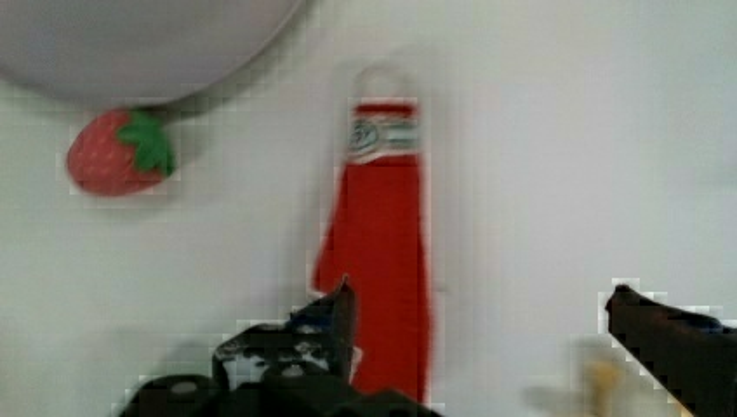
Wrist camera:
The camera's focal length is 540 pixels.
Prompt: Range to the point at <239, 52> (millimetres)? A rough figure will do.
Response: roughly 287mm

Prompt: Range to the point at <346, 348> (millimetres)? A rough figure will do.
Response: roughly 130mm

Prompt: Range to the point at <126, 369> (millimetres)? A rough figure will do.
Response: roughly 272mm

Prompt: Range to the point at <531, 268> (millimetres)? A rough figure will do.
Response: roughly 273mm

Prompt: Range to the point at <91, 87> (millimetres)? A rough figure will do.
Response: roughly 290mm

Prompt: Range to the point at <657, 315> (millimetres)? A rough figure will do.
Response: roughly 143mm

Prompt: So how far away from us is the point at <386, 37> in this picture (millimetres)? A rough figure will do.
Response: roughly 298mm

